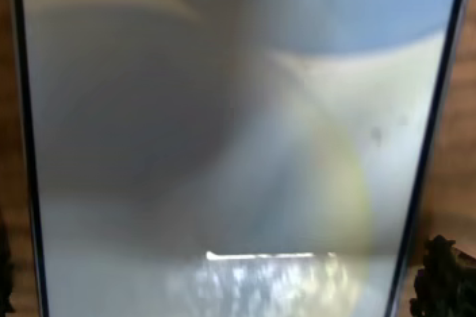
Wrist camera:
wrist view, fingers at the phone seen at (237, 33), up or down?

Up.

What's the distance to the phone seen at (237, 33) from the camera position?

7.7 centimeters.

